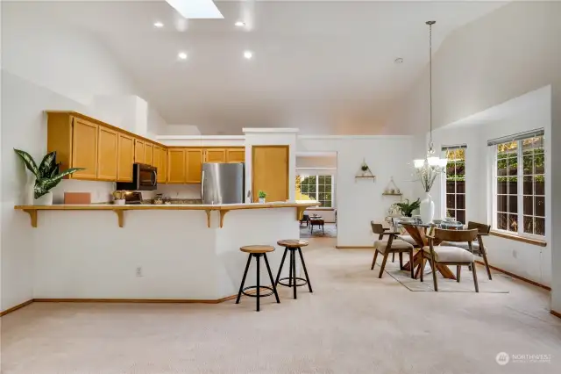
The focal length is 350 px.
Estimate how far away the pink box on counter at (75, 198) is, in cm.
428.5
